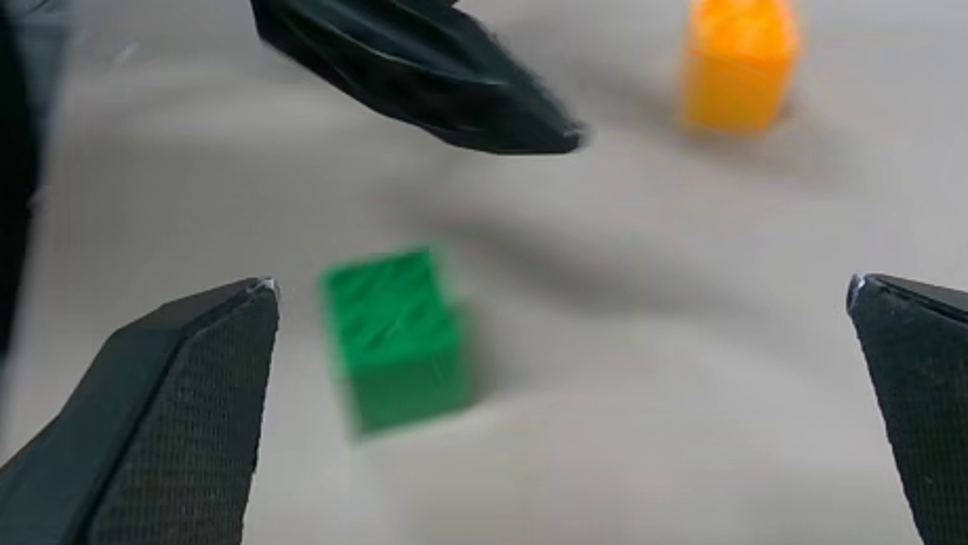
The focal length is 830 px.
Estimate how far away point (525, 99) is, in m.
0.166
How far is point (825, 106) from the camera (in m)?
0.294
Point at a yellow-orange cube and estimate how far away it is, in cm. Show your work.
Position in the image: (741, 51)
Endpoints: (687, 54), (796, 62)
Apparent span = sqrt((796 - 687)**2 + (62 - 54)**2) = 109 px
True span ~ 3.4 cm
Distance from the camera = focal length * true span / apparent span = 830 * 3.4 / 109 = 25.9 cm
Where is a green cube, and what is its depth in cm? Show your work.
Position in the image: (392, 314)
Endpoints: (340, 354), (462, 321)
Apparent span = sqrt((462 - 340)**2 + (354 - 321)**2) = 126 px
True span ~ 2.8 cm
Distance from the camera = focal length * true span / apparent span = 830 * 2.8 / 126 = 18.4 cm
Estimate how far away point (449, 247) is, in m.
0.243
